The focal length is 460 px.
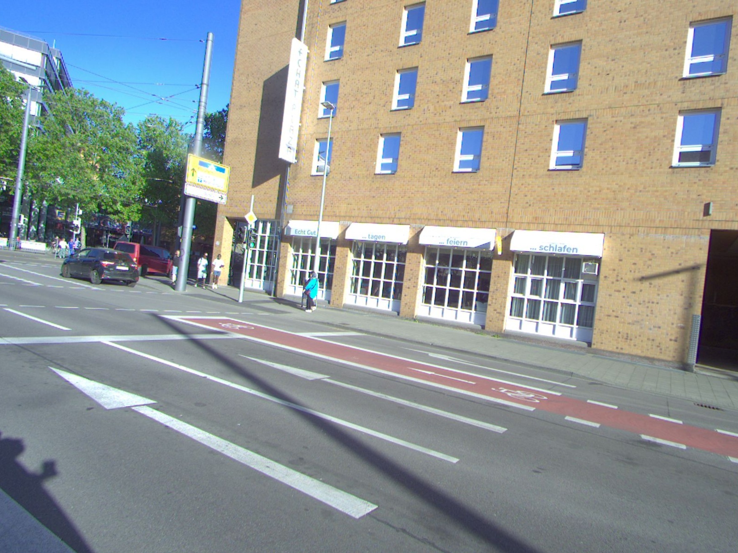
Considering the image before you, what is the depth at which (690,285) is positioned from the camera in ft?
44.6

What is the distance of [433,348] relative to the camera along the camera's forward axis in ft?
43.5

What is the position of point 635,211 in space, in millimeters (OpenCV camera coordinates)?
(8860, -2083, 14631)

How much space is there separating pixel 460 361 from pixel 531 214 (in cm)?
780

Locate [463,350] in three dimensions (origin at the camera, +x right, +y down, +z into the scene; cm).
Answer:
(272, 203, 1280)

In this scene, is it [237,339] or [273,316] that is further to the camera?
[273,316]

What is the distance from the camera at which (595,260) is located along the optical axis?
15.4 meters

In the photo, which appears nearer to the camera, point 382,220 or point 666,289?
point 666,289

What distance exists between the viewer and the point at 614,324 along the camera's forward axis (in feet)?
48.3

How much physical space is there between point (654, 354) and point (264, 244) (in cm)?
1871

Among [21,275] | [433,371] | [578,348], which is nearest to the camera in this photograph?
[433,371]

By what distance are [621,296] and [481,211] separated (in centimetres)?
590

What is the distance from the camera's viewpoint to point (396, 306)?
19.9 m

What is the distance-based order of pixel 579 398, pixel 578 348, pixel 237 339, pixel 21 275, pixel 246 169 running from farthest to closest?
pixel 246 169 > pixel 21 275 > pixel 578 348 > pixel 237 339 > pixel 579 398

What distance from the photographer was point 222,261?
24716mm

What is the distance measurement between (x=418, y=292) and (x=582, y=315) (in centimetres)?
652

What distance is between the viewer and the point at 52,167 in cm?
5412

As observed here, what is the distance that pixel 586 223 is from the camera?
15.5 m

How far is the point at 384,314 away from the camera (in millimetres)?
19932

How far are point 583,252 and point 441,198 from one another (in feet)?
20.0

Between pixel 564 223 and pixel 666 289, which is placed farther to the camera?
pixel 564 223

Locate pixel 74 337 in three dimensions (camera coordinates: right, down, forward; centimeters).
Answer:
(-491, 99, 792)

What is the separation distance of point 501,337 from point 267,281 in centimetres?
1687
